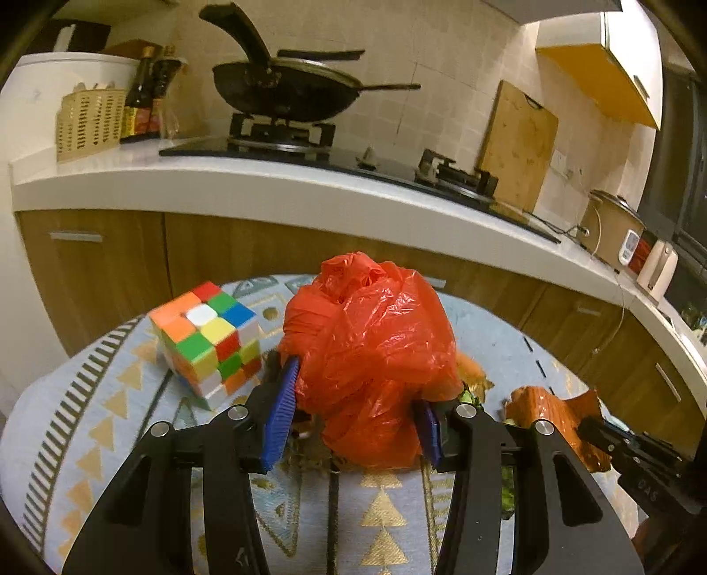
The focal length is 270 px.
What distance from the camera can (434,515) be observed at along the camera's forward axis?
0.12m

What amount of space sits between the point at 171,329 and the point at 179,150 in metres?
0.29

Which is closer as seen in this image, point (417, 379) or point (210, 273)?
point (417, 379)

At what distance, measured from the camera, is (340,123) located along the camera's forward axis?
27.94 inches

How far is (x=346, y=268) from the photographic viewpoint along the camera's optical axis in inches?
5.02

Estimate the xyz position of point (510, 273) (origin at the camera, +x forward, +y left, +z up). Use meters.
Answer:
(0.368, -0.241, 0.030)

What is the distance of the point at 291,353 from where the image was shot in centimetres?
11.4

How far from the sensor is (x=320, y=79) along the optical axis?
341 mm

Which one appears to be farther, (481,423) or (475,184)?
(475,184)

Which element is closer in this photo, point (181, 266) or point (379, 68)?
point (181, 266)

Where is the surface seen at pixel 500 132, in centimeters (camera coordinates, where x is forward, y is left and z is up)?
(72.3, -51.3, 55.9)

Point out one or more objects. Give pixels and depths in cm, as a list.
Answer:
- colourful puzzle cube (207, 345): 13.7 cm
- crumpled red plastic bag (371, 341): 9.8 cm
- orange packet (548, 407): 16.6 cm

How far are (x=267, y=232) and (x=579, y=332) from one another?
28.13 inches

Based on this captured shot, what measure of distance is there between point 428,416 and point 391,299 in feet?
0.17

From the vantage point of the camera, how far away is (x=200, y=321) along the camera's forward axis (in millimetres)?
149

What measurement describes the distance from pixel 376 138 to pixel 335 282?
784 millimetres

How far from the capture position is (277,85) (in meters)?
0.33

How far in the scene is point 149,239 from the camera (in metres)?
0.27
